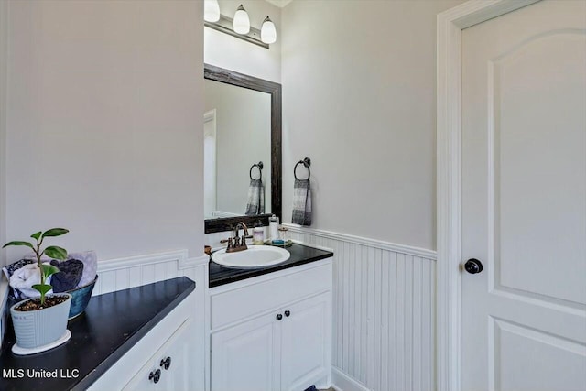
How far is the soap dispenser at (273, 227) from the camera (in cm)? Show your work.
Edge pixels: (273, 214), (272, 240)
Physical span ≈ 19.5 cm
Span in pixels = sqrt((273 - 272)^2 + (240 - 214)^2) = 26 px
Focal length ≈ 300 px
Distance from the camera = focal length * physical span / span in pixels = 300 * 19.5 / 26 = 225.0 cm
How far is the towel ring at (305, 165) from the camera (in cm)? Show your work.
Edge pixels: (307, 157), (307, 180)
Physical span ≈ 16.9 cm
Span in pixels = 180 - 157 = 23 px
Distance from the camera = focal length * physical span / span in pixels = 300 * 16.9 / 23 = 220.4 cm
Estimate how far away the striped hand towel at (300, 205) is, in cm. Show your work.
Edge pixels: (304, 179), (301, 225)
Physical span ≈ 32.5 cm
Span in pixels = sqrt((304 - 301)^2 + (225 - 179)^2) = 46 px
Distance from the camera = focal length * physical span / span in pixels = 300 * 32.5 / 46 = 212.0 cm
